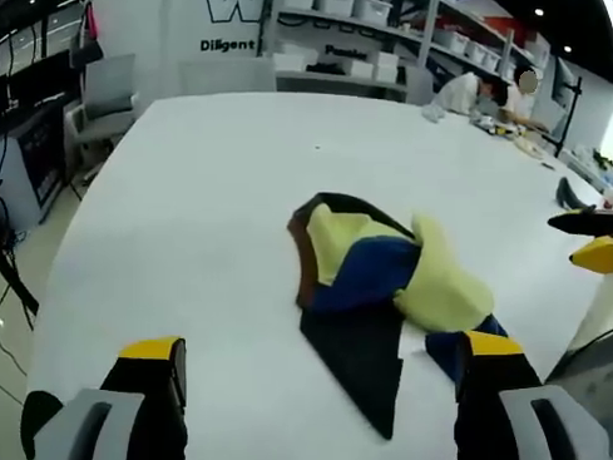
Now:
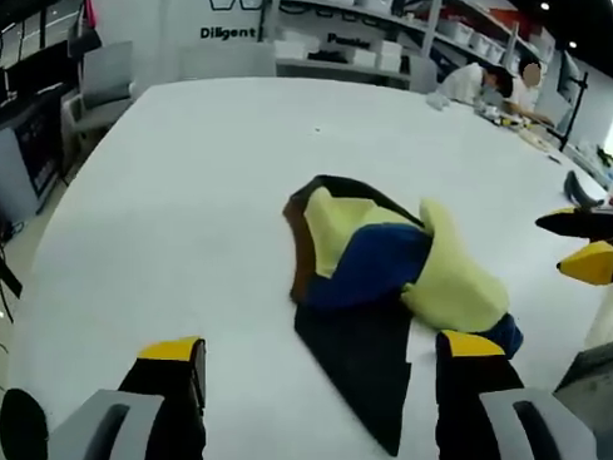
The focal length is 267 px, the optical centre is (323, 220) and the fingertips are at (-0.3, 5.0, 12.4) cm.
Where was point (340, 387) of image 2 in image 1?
[342, 382]
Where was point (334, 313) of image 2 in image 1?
[334, 316]
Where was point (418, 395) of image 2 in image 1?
[410, 387]
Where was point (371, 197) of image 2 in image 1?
[367, 212]
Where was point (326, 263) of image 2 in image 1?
[327, 273]
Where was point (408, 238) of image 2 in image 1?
[399, 250]
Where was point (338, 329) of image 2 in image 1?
[339, 329]
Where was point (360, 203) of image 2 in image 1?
[357, 218]
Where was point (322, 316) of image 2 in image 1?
[325, 319]
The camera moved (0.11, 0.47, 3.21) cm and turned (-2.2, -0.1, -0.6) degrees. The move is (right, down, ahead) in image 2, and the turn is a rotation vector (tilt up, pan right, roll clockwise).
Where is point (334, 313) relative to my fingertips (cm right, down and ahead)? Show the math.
Same point in image 1: (334, 316)
Lens distortion: small
With the camera's turn undone = (334, 316) rotated by (2.2, 0.1, 0.6) degrees = (333, 305)
Parallax in y = 305 - 313 = -8 px, too small to triangulate
Estimated depth ~ 21.3 cm
Right of the camera ~ 0.9 cm
Down from the camera ~ 7.8 cm
Offset = (right, down, depth) - fingertips = (0.9, 7.8, 21.3) - (-0.3, 5.0, 12.4) = (1.2, 2.8, 8.9) cm
Is that point where the fingertips would close? no
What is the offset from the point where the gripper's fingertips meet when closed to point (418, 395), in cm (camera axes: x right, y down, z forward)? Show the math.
Same point in image 1: (410, 387)
Lens distortion: too large to triangulate
Estimated depth ~ 17.0 cm
Right of the camera ~ 7.6 cm
Down from the camera ~ 14.1 cm
Offset = (right, down, depth) - fingertips = (7.6, 14.1, 17.0) - (-0.3, 5.0, 12.4) = (7.9, 9.1, 4.6) cm
Is that point where the fingertips would close? no
